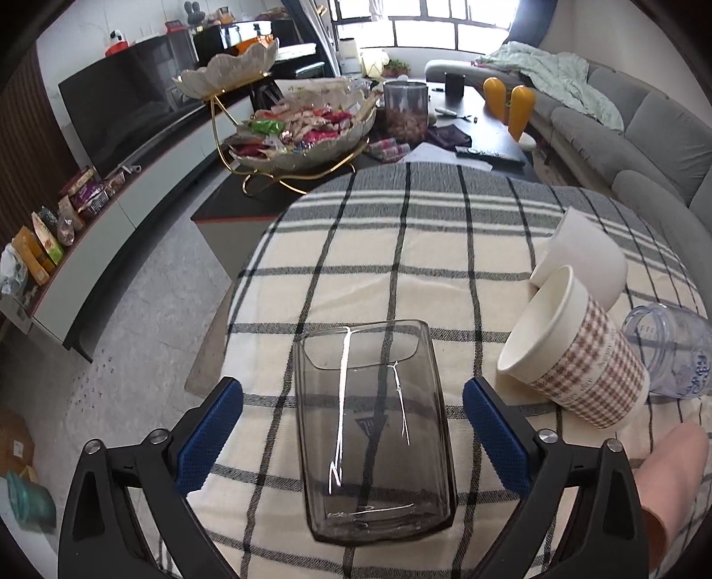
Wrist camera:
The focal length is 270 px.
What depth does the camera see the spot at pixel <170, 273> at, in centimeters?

99.5 centimeters.

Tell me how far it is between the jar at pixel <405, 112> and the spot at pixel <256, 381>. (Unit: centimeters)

57.9 centimeters.

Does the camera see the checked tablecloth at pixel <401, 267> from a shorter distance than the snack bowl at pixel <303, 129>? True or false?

True.

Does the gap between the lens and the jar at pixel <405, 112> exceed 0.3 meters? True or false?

True.

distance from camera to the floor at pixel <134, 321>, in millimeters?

867 millimeters.

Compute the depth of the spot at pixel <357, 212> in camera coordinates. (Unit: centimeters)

24.8 centimeters.

